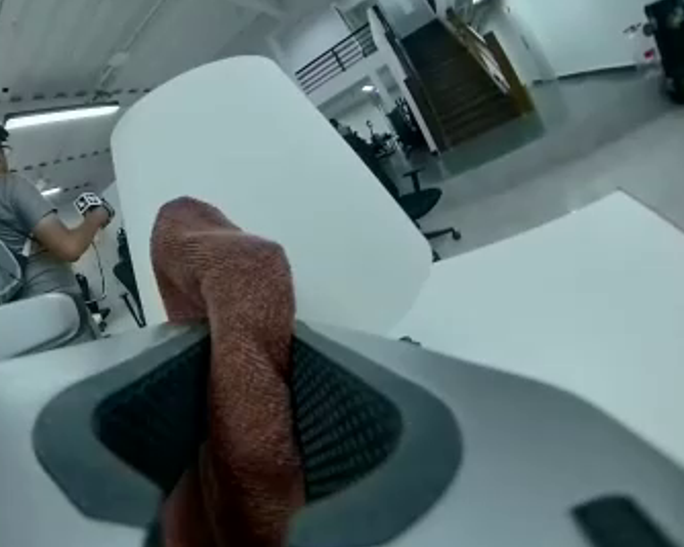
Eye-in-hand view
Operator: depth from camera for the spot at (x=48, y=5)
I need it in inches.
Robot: 36.0 in
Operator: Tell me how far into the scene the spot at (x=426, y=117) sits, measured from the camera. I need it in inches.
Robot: 174.6 in
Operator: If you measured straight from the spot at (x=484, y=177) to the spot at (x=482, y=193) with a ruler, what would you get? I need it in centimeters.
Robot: 19.3 cm
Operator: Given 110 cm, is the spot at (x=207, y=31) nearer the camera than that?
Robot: no
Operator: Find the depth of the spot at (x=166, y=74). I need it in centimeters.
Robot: 279.6 cm
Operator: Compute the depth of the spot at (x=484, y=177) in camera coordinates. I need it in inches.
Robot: 123.7 in
